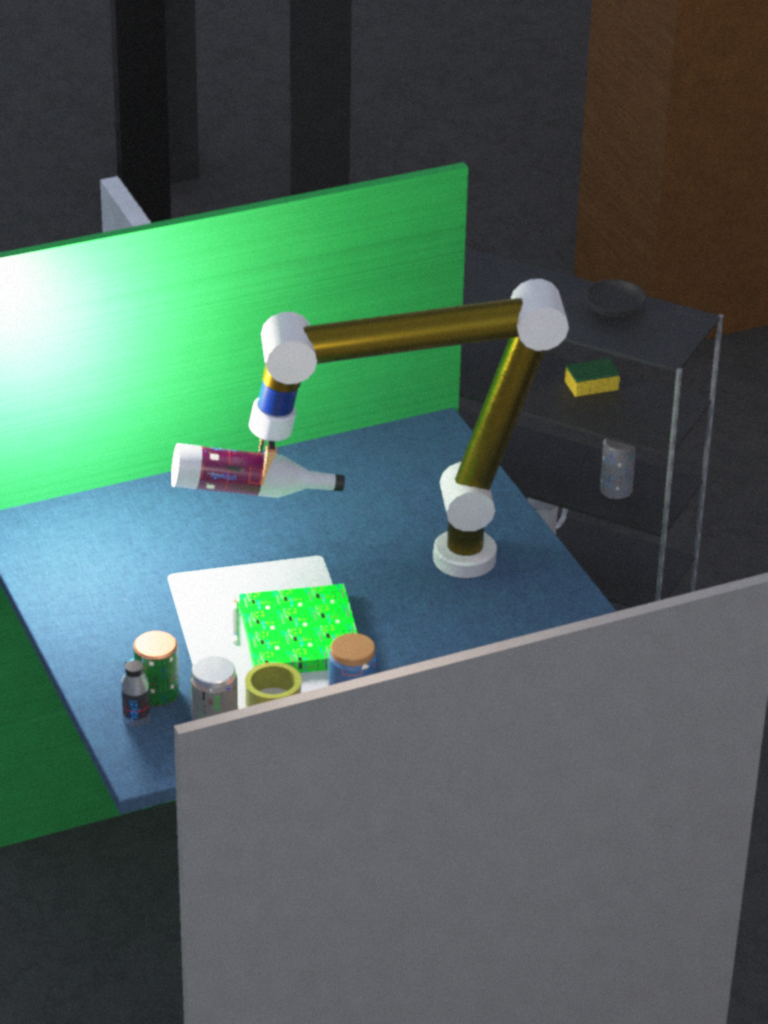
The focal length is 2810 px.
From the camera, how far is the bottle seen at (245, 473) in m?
Around 4.90 m.
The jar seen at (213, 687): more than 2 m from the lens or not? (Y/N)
Y.
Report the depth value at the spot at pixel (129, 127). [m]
Around 7.48 m.
